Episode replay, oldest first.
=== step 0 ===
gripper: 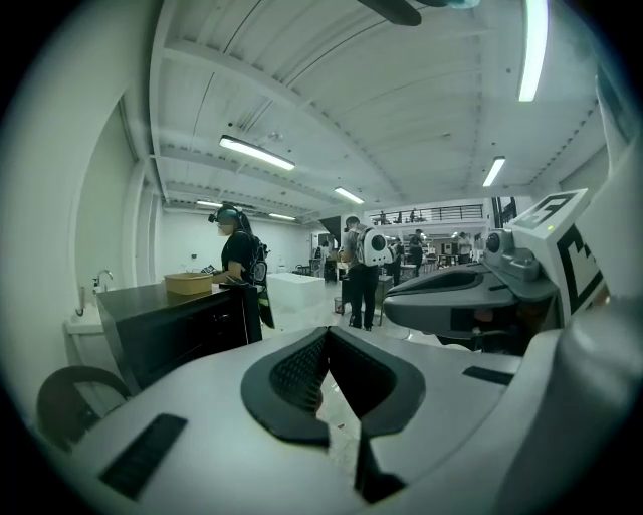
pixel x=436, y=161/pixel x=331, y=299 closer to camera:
Pixel x=436, y=161.
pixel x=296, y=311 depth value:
2.77 metres.
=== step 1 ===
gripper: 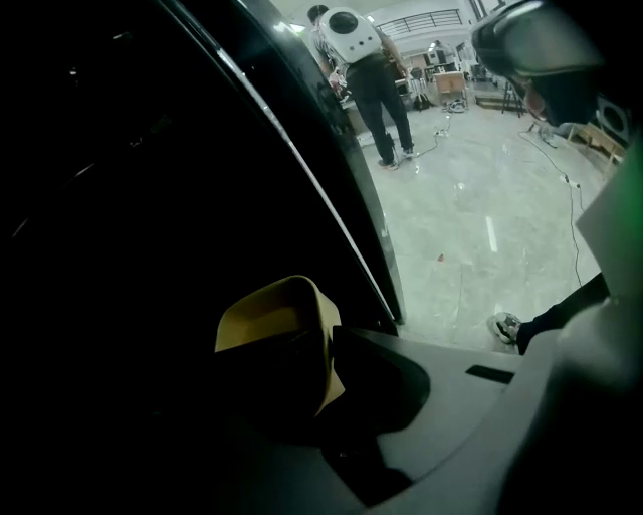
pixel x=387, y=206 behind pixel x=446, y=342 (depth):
0.61 metres.
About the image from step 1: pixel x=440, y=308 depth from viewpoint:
0.59 metres.
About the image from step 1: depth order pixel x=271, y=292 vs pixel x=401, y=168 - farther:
Pixel x=401, y=168.
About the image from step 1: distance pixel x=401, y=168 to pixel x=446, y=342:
1.51 metres.
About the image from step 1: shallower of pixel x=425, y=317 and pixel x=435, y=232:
Pixel x=425, y=317.
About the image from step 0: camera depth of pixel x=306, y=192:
3.63 metres.
